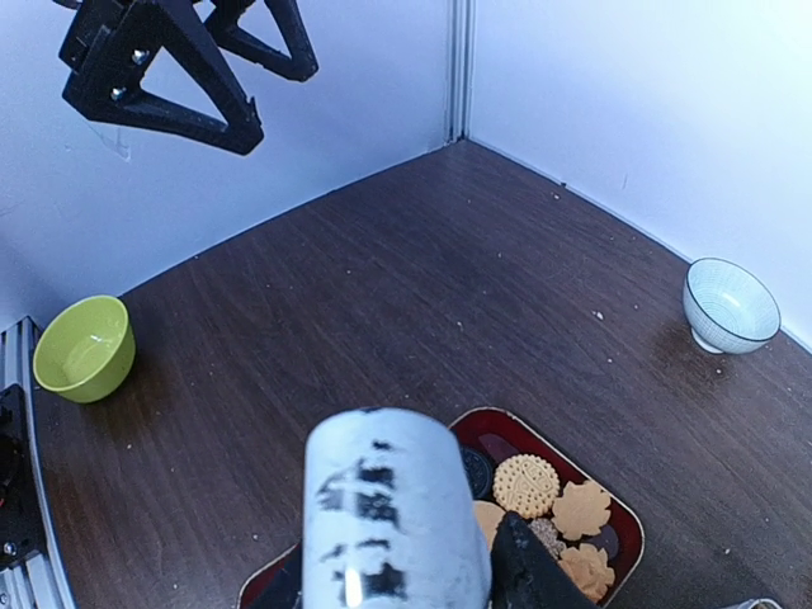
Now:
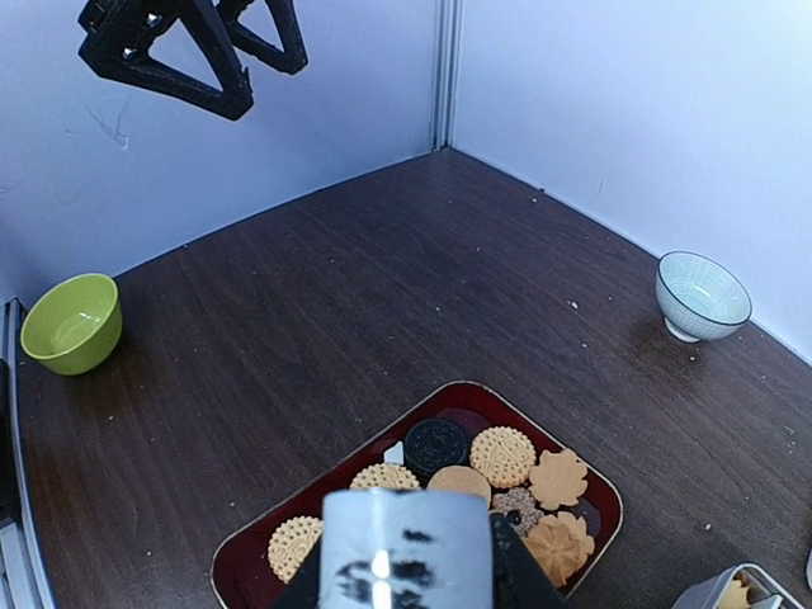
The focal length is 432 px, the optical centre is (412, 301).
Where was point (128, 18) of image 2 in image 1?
moved
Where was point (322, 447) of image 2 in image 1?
hidden
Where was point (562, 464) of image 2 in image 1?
[586, 496]
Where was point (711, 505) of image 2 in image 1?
[731, 528]
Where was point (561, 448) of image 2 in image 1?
[585, 478]
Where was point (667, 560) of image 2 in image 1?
[686, 586]
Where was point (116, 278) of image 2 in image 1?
[126, 295]
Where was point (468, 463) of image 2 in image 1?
[491, 495]
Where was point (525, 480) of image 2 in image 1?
[549, 510]
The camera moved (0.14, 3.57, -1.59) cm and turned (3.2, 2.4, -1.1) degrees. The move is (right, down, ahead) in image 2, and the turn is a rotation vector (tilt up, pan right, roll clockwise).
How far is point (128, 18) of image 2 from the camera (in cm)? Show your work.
In image 1: it moved, so can't triangulate
Depth by eye ≈ 12.7 cm
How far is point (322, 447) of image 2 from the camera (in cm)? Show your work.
In image 1: hidden, so can't triangulate
Depth by eye ≈ 30.0 cm
